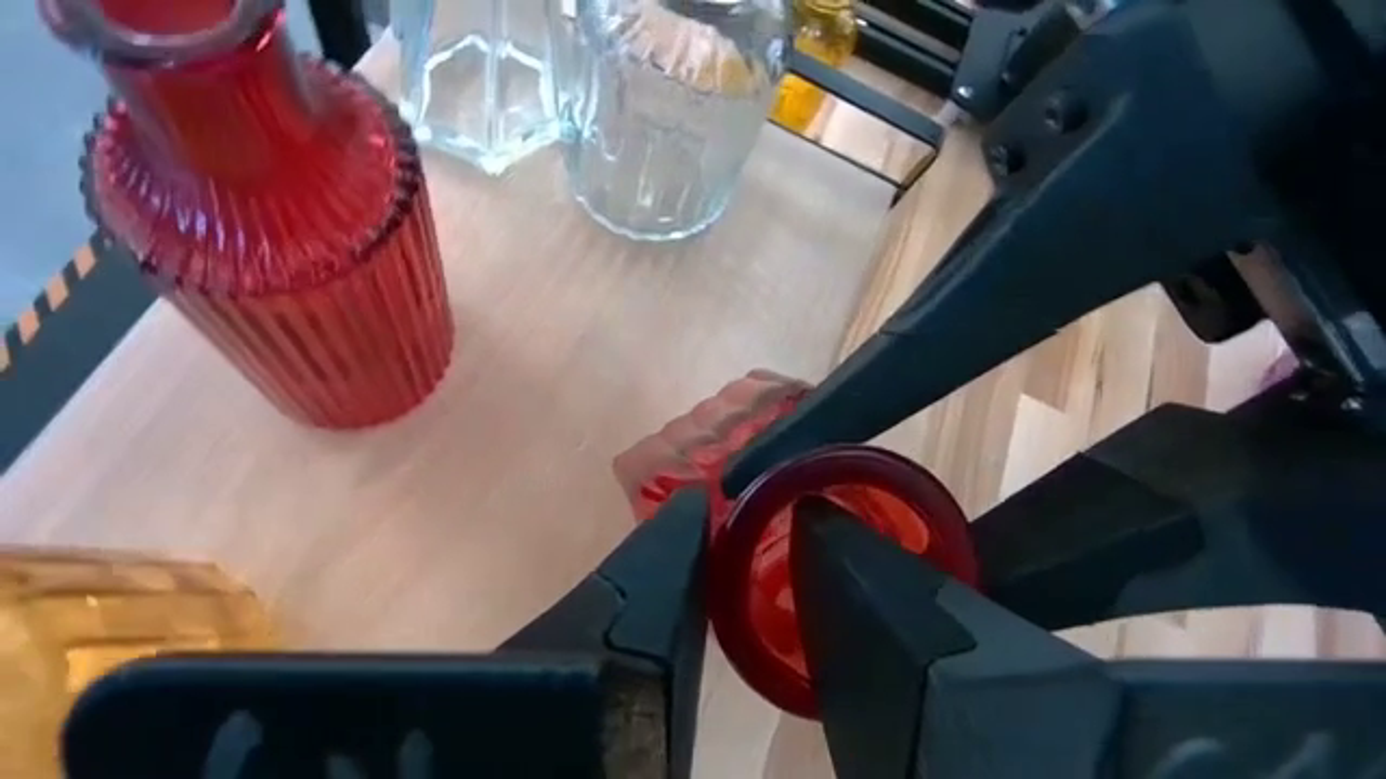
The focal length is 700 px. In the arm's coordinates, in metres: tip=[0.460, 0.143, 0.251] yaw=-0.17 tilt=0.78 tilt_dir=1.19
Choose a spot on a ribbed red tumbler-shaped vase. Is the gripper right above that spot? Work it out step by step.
Ribbed red tumbler-shaped vase: pixel (252, 174)
Going straight down, the gripper lands at: (660, 606)
Gap right in the image ≈ -0.087 m
Gap up in the image ≈ 0.056 m
Image right, in the arm's axes = (cos(yaw), sin(yaw)) = (cos(-0.17), sin(-0.17)) = (0.986, -0.169)
Image up, in the arm's axes = (-sin(yaw), cos(yaw)) = (0.169, 0.986)
Move = gap right * image right + gap up * image up = -0.087 * (0.986, -0.169) + 0.056 * (0.169, 0.986) = (-0.076, 0.070) m
New position = tip + move = (0.460, 0.143) + (-0.076, 0.070) = (0.384, 0.213) m
Length of the move = sqrt((-0.076)^2 + 0.070^2) = 0.103 m
Lined up (within 0.02 m)? 0.103 >= 0.02, so no
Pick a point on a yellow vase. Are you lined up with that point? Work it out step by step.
Yellow vase: pixel (102, 609)
Going straight down, the gripper lands at: (660, 606)
Gap right in the image ≈ -0.108 m
Gap up in the image ≈ -0.011 m
Image right, in the arm's axes = (cos(yaw), sin(yaw)) = (cos(-0.17), sin(-0.17)) = (0.986, -0.169)
Image up, in the arm's axes = (-sin(yaw), cos(yaw)) = (0.169, 0.986)
Move = gap right * image right + gap up * image up = -0.108 * (0.986, -0.169) + (-0.011) * (0.169, 0.986) = (-0.108, 0.007) m
New position = tip + move = (0.460, 0.143) + (-0.108, 0.007) = (0.352, 0.150) m
Length of the move = sqrt((-0.108)^2 + 0.007^2) = 0.108 m
Lined up (within 0.02 m)? 0.108 >= 0.02, so no
